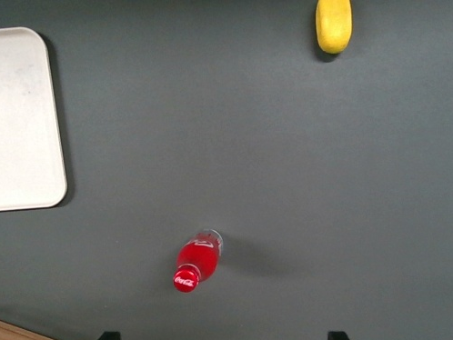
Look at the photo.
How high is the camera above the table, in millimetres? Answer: The camera is at 563 mm.
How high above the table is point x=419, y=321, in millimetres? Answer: It's 0 mm up.
